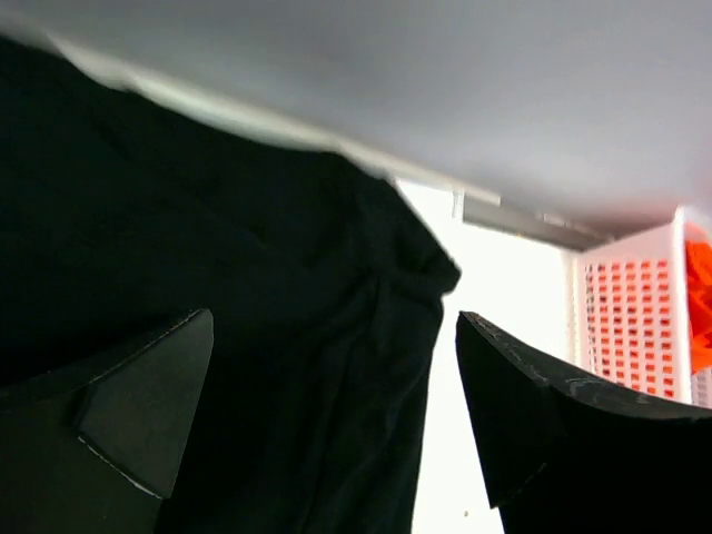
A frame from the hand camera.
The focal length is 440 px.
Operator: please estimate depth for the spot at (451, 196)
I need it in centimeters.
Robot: Its depth is about 33.2 cm.
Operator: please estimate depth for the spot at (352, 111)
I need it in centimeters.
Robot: Its depth is about 22.3 cm.
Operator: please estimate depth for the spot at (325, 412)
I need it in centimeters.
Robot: Its depth is about 22.3 cm.
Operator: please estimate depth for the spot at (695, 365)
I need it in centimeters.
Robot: Its depth is about 47.7 cm.
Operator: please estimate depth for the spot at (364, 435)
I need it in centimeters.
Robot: Its depth is about 23.4 cm.
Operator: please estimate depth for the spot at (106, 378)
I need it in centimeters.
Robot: Its depth is about 8.7 cm.
